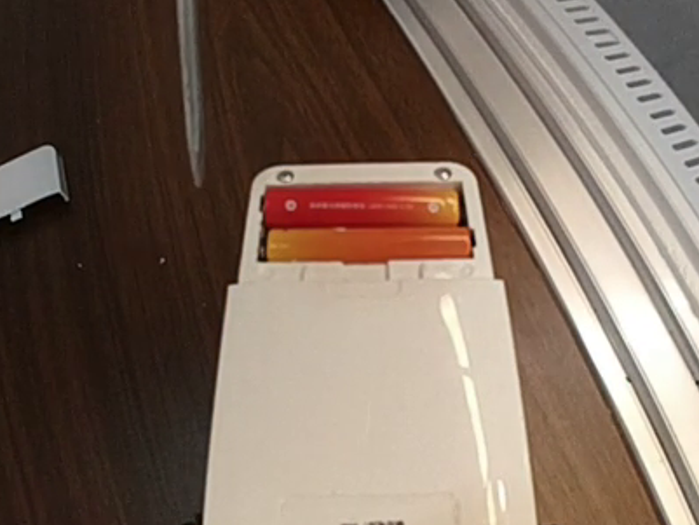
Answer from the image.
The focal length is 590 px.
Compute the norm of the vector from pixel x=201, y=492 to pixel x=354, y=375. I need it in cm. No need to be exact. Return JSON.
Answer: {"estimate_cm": 14}
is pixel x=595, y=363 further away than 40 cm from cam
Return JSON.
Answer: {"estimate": false}
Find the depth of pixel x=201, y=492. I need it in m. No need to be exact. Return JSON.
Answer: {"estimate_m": 0.21}
